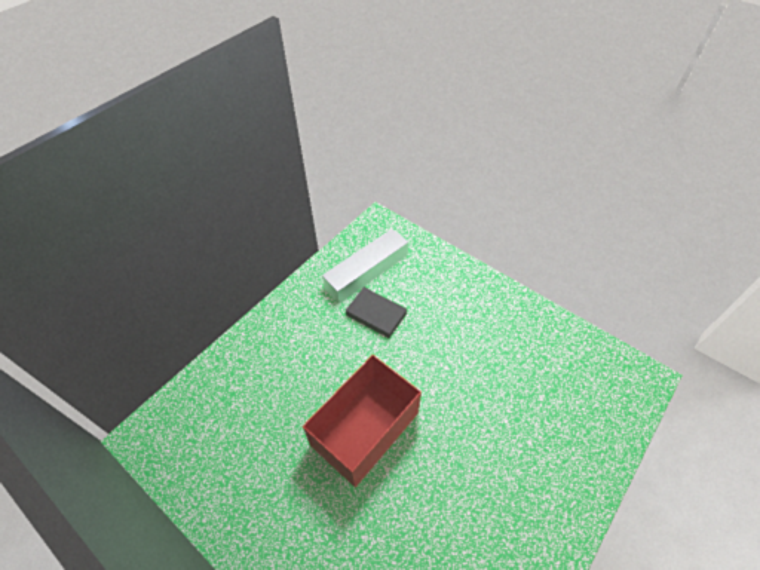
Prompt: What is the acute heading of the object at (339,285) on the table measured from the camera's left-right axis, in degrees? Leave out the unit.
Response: 41

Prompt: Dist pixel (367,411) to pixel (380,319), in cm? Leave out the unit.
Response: 20.2

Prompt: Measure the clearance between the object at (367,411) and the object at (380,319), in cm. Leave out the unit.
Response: 9.5

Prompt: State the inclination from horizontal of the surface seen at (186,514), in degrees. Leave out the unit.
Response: 0

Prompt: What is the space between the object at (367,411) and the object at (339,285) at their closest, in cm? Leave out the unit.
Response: 19.8

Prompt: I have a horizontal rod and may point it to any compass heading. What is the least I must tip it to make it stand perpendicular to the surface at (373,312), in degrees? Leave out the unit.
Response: 90

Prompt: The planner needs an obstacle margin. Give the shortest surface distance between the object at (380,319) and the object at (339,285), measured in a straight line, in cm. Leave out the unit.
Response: 1.2

